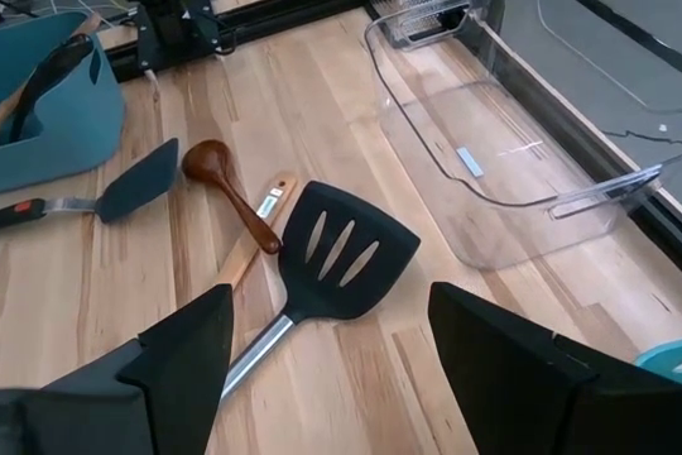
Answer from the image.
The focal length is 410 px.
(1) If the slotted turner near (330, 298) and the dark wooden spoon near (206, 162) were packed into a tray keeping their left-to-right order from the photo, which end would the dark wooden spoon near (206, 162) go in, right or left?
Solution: left
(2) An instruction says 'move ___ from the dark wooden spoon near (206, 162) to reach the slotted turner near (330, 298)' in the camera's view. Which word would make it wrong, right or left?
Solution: left
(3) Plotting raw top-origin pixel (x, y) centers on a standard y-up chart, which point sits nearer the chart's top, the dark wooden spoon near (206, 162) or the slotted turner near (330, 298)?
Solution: the slotted turner
